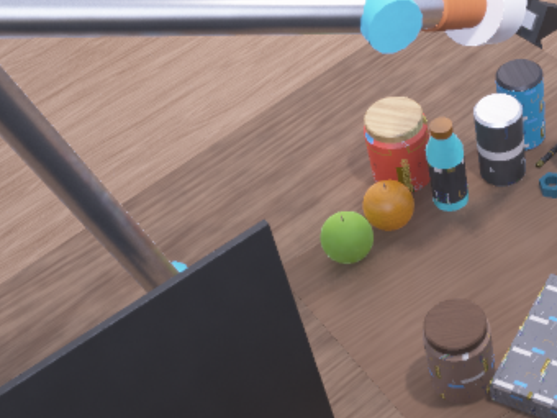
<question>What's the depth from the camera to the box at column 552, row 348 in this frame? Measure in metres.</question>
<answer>roughly 1.30 metres</answer>
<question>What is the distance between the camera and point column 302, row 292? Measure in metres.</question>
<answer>roughly 1.50 metres</answer>
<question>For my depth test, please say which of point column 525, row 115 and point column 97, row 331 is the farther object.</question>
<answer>point column 525, row 115</answer>
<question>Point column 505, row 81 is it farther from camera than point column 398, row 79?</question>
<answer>nope</answer>
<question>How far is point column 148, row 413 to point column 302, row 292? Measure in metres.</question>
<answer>roughly 0.48 metres</answer>
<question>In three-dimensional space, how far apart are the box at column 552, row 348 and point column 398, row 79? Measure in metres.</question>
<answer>roughly 0.60 metres</answer>
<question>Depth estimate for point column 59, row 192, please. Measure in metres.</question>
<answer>roughly 1.13 metres</answer>
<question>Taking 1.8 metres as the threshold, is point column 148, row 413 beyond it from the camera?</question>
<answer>nope</answer>
